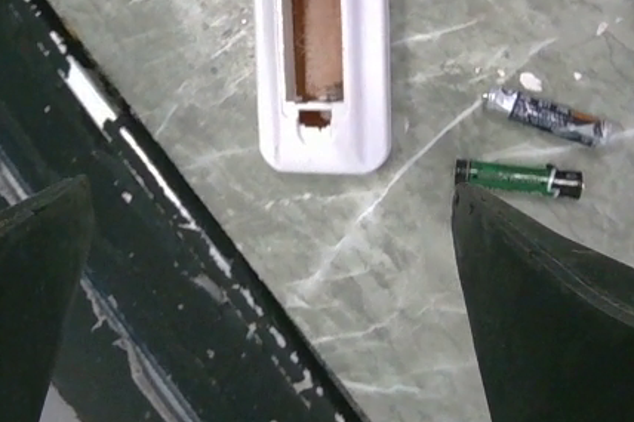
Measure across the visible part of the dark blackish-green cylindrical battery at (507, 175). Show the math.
True size ≈ 4.3 cm
Edges: (455, 170), (583, 184)
Size in pixels = √((583 − 455)² + (184 − 170)²) = 129 px
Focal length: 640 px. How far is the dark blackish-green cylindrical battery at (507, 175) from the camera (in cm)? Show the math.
Depth = focal length × true size ÷ size in pixels = 640 × 4.3 ÷ 129 = 21.3 cm
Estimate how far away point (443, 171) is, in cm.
23.9
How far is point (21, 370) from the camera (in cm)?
11.3
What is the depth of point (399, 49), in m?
0.237
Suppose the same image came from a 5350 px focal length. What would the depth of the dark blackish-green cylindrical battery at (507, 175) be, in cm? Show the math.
Depth = focal length × true size ÷ size in pixels = 5350 × 4.3 ÷ 129 = 178.3 cm
